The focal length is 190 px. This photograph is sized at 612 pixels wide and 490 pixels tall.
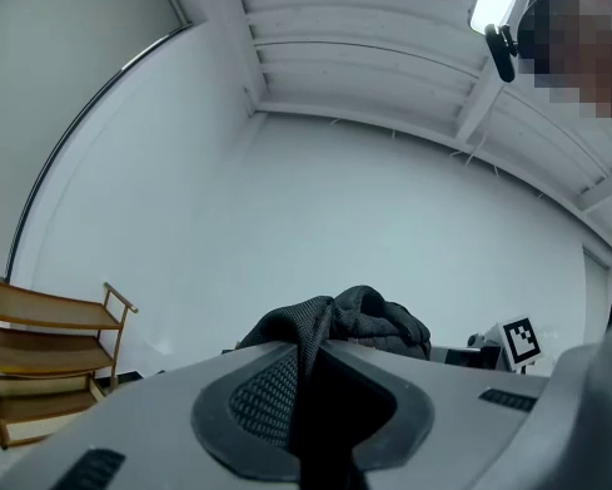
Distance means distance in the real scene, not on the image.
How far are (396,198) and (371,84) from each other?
3.190 feet

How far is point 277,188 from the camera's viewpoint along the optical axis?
1.400m

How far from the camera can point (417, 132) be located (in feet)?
4.216

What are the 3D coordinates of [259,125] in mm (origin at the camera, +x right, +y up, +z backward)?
(-441, 1130, -1601)

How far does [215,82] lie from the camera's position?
1.050 metres

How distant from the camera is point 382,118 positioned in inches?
51.25

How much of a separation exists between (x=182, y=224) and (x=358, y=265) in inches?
50.29

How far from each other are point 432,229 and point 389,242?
34.6 centimetres

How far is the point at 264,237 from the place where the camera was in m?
1.295

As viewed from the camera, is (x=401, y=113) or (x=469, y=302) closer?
(x=469, y=302)

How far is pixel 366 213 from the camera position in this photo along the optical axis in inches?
50.13

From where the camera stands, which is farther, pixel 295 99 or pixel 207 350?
pixel 295 99

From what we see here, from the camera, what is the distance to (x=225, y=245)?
1.305 meters

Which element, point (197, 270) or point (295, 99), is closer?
point (197, 270)

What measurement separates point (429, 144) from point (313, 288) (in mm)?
1594

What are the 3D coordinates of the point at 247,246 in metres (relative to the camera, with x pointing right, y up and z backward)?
(-0.411, -0.008, -1.289)

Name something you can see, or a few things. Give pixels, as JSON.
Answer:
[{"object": "black mesh shoulder strap", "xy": [308, 346]}]

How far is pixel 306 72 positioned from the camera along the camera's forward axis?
4.168ft
